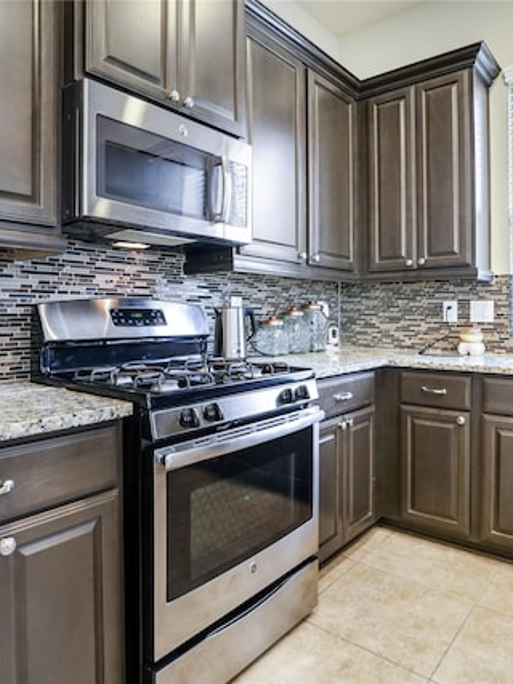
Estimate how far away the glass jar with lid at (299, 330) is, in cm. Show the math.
Endpoints: (294, 307), (301, 353)
Real span ~ 26.3 cm
Span in the image = sqrt((301 - 294)**2 + (353 - 307)**2) = 47 px
Focal length ~ 520 px
Depth = focal length * real span / span in the image = 520 * 26.3 / 47 = 291.0 cm
